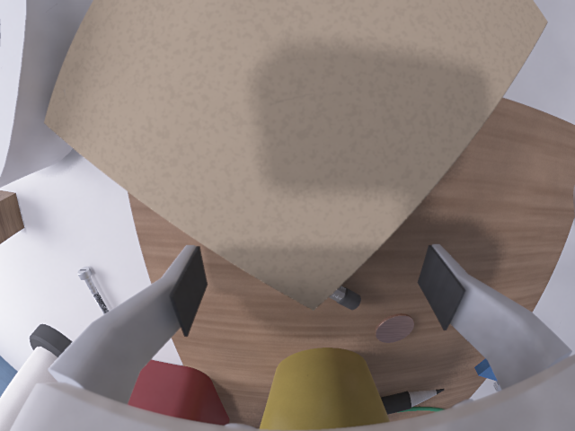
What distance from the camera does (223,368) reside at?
0.164 m

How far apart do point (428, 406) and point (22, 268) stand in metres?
0.397

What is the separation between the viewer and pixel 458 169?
4.02 inches

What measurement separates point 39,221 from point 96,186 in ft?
0.231

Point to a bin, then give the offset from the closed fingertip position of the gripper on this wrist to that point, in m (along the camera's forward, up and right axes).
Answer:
(178, 393), offset (0.041, -0.102, -0.087)

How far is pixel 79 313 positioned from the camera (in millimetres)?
157

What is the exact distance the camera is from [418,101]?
0.063 meters

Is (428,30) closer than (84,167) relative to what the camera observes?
Yes

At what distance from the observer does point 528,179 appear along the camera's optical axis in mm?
100

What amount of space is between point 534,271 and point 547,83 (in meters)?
0.121

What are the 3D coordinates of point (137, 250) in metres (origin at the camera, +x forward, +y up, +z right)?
(0.127, -0.019, -0.081)

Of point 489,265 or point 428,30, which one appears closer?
point 428,30

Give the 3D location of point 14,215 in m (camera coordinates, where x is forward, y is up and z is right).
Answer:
(0.117, 0.000, -0.191)

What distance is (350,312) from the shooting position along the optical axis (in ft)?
0.446

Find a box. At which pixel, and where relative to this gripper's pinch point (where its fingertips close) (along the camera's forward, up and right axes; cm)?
[287, 117], offset (-3.6, 4.6, -1.2)

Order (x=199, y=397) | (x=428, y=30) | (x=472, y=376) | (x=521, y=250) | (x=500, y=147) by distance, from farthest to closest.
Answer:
(x=472, y=376)
(x=199, y=397)
(x=521, y=250)
(x=500, y=147)
(x=428, y=30)

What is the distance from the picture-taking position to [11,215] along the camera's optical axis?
0.113m

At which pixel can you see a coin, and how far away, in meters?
(394, 328), 0.139 meters

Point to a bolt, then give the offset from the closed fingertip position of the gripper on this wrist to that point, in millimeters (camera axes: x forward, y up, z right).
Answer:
[86, 277], offset (26, -17, -135)

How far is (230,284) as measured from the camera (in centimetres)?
13.1

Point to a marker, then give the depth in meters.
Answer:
(406,400), 0.163 meters

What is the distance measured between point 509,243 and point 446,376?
0.429 ft
